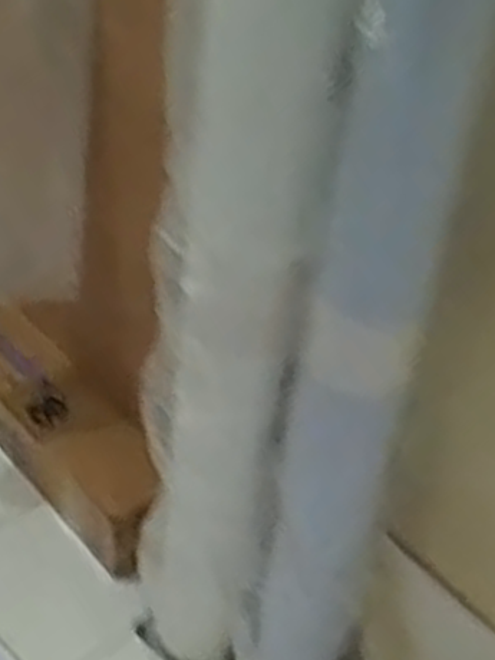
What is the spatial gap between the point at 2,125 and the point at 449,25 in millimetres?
829

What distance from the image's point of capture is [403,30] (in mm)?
951

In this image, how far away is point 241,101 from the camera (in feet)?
3.634

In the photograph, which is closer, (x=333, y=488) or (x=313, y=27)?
(x=313, y=27)

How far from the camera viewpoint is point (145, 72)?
142.7cm

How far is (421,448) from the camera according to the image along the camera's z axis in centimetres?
135.3

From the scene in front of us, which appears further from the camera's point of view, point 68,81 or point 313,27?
point 68,81

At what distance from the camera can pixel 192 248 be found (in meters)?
1.242

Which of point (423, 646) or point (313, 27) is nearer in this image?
point (313, 27)

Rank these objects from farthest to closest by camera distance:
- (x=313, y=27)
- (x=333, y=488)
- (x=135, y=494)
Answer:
(x=135, y=494) > (x=333, y=488) > (x=313, y=27)

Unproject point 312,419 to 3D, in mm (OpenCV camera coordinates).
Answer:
(76, 106, 1347)

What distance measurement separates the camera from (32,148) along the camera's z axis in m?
1.589

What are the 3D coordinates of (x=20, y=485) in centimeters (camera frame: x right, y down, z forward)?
(-39.8, 27.3, 197.6)

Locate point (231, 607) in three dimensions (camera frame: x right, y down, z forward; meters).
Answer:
(-0.022, 0.378, 1.551)

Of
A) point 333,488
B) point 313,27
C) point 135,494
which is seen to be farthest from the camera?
point 135,494

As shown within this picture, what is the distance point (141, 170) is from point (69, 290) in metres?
0.285

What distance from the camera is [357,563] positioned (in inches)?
58.59

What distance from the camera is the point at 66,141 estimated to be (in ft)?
5.102

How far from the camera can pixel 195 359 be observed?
1.336 metres

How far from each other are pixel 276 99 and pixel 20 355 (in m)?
0.985

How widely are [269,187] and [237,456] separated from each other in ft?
1.257

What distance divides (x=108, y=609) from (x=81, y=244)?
23.28 inches

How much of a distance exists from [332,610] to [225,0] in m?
0.825
